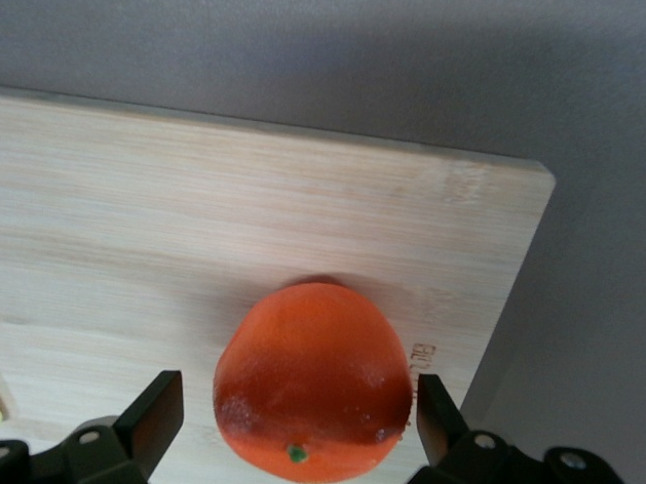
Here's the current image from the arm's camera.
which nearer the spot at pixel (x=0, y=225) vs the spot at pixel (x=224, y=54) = spot at pixel (x=224, y=54)
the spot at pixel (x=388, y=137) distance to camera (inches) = 6
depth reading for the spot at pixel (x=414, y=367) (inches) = 7
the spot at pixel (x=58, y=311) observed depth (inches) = 7
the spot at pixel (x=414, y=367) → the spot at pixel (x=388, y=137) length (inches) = 4
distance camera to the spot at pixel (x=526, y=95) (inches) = 5
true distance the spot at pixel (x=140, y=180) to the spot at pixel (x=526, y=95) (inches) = 6
